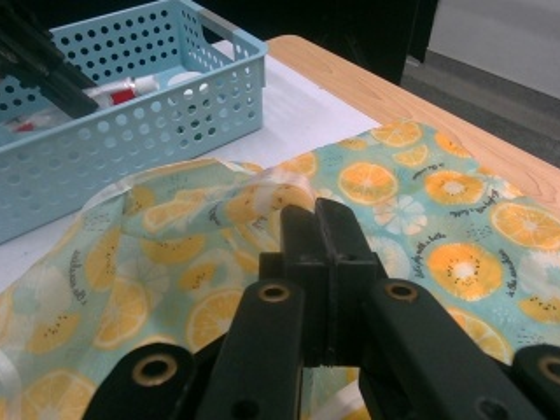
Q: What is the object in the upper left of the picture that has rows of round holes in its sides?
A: It is a light blue basket.
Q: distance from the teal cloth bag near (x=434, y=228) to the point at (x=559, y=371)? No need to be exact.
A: 245 mm
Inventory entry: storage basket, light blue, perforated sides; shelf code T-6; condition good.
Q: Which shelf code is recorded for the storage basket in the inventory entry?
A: The recorded shelf code is T-6.
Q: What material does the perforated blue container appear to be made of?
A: The perforated blue container appears to be made of plastic.
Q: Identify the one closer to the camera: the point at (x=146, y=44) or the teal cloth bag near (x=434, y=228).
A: the teal cloth bag near (x=434, y=228)
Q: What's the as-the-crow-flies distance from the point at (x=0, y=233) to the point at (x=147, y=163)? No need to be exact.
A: 126 mm
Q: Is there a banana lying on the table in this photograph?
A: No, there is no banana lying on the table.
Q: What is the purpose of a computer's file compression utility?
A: A file compression utility reduces the size of files so that they occupy less storage space and can be transferred more quickly.
